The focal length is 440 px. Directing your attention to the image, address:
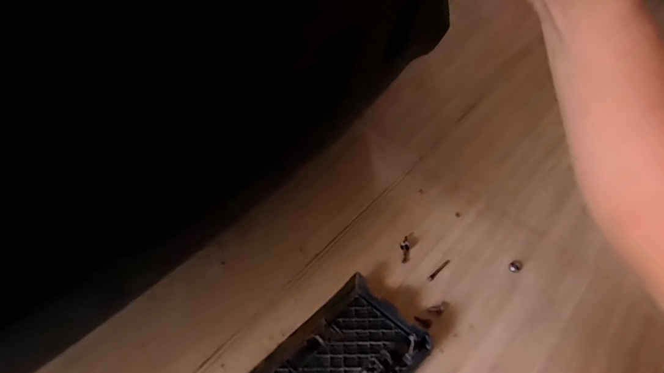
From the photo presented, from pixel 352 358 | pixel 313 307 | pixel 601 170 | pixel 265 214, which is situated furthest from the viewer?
pixel 265 214

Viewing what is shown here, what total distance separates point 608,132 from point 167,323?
0.615 metres

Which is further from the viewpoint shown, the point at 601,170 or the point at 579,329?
the point at 579,329

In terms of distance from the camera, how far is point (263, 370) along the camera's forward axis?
2.098 ft

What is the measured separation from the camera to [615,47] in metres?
0.266

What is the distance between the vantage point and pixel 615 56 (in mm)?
268

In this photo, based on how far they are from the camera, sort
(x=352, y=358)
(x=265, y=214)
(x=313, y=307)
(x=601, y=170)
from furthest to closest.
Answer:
(x=265, y=214)
(x=313, y=307)
(x=352, y=358)
(x=601, y=170)

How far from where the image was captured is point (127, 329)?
644 millimetres

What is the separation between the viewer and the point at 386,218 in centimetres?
84.3

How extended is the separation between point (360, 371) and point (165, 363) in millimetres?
279

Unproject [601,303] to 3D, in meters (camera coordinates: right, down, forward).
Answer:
(0.415, 0.180, 0.682)

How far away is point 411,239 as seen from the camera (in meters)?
0.806

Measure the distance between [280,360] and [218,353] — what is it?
0.310 feet

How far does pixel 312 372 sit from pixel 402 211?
13.86 inches

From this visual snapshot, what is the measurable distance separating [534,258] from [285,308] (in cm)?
44.6

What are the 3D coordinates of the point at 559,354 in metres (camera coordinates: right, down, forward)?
(0.352, 0.260, 0.683)

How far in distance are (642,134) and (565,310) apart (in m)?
0.522

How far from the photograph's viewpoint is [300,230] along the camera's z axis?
800 millimetres

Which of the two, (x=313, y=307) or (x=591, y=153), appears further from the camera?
(x=313, y=307)

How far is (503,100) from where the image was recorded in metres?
0.974

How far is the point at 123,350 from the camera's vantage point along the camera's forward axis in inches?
24.96

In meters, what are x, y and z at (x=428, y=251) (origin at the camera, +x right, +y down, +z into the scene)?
(0.173, 0.116, 0.796)

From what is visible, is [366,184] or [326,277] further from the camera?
[366,184]
